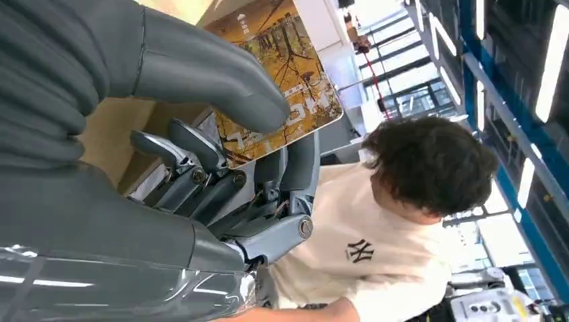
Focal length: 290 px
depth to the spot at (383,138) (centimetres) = 59.4
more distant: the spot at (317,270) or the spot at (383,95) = spot at (383,95)
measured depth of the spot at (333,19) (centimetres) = 68.6
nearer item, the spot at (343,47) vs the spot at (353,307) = spot at (353,307)
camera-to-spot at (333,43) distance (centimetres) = 72.6
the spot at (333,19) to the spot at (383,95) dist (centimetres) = 559.3
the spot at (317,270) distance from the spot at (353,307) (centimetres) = 20.0
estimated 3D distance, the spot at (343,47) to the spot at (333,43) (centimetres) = 2.6
